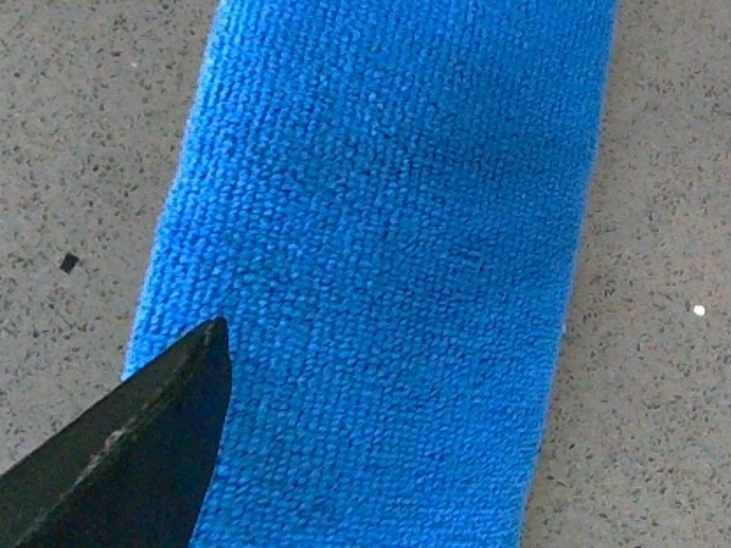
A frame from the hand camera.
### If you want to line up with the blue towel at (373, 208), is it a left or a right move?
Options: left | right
left

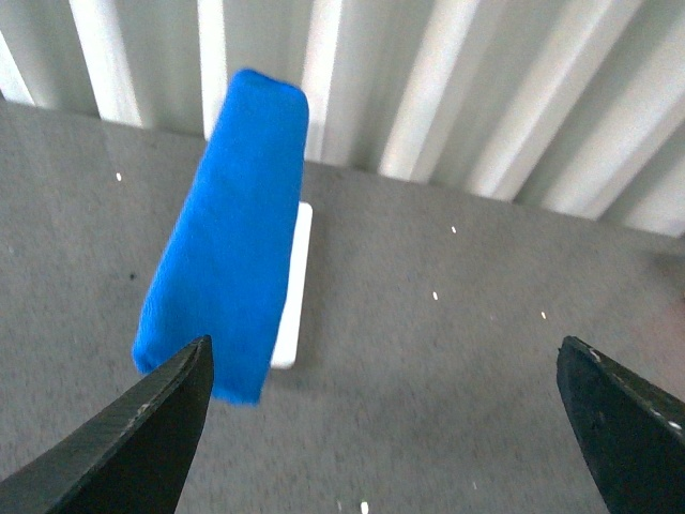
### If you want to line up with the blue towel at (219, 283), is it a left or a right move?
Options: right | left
left

